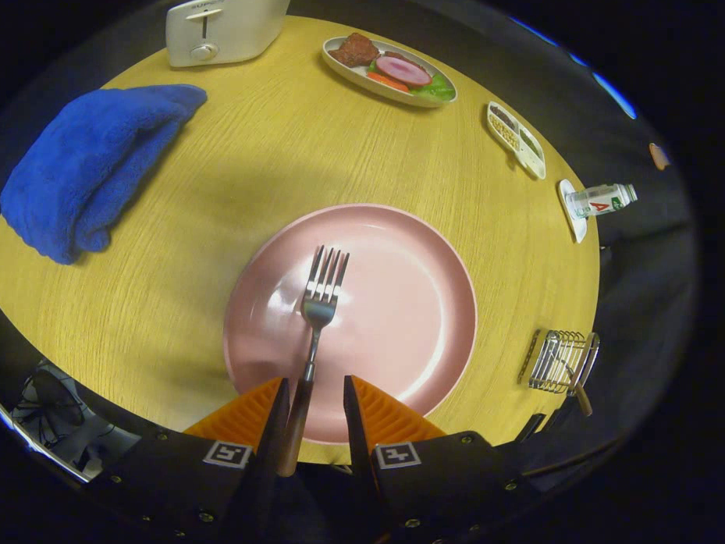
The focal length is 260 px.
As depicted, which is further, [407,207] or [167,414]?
[407,207]

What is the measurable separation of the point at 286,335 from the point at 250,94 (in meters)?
0.289

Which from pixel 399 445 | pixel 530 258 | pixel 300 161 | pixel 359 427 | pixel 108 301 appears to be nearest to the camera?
pixel 399 445

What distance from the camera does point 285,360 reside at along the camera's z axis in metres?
0.181

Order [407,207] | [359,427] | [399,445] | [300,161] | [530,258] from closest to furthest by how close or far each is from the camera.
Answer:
[399,445] → [359,427] → [300,161] → [407,207] → [530,258]

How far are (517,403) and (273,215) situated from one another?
469mm

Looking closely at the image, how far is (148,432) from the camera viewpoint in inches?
1.86

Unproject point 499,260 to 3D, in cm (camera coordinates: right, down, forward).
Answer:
(18.0, -1.9, 30.0)

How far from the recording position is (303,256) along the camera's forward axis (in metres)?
0.190

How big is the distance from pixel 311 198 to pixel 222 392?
204 mm

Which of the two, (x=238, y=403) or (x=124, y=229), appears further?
(x=124, y=229)

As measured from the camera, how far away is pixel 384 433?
8.2cm

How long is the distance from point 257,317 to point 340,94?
11.92 inches

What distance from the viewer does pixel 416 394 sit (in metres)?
0.216

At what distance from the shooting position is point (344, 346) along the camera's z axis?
0.202 m

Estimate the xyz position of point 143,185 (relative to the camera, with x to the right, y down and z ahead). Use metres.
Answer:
(-0.185, -0.092, 0.149)

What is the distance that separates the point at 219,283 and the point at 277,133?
17.2 cm

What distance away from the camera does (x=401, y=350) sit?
0.719 ft

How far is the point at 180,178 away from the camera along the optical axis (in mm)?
165

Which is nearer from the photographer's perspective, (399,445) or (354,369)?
(399,445)

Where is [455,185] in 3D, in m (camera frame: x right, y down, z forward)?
(0.117, -0.121, 0.284)

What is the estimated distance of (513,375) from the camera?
0.304 meters

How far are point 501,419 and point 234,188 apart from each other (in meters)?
0.499
